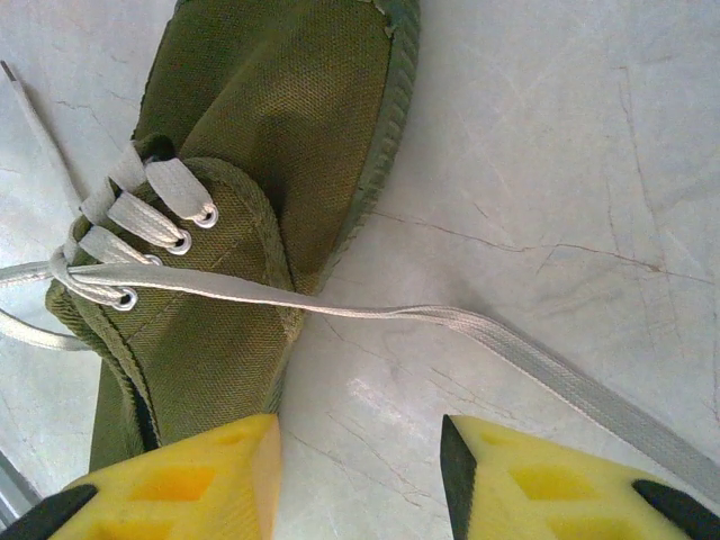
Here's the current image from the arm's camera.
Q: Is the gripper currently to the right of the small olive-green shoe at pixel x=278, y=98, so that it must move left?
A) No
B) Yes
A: B) Yes
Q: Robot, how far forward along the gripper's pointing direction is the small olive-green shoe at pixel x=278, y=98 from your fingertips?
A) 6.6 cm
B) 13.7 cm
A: A) 6.6 cm
